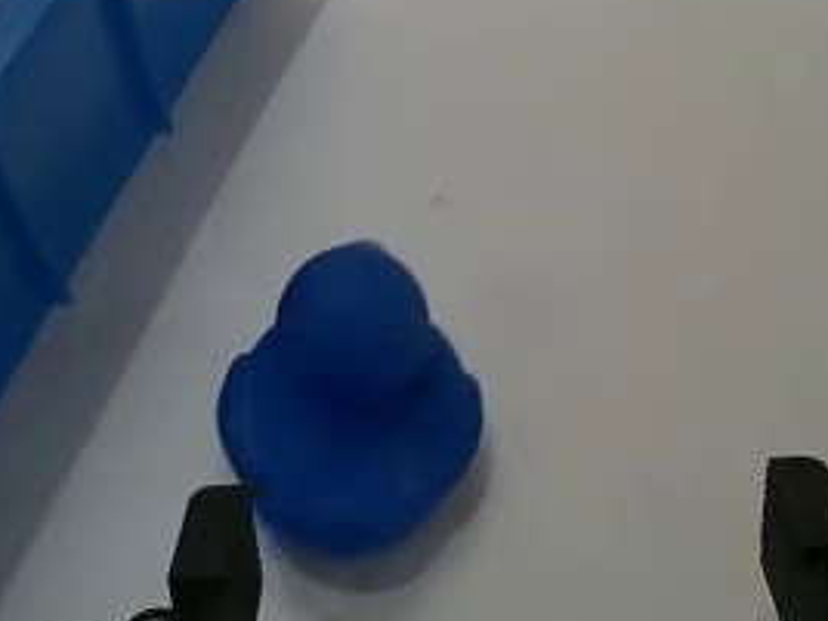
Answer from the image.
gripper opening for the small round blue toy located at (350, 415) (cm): 4
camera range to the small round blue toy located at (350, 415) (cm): 21
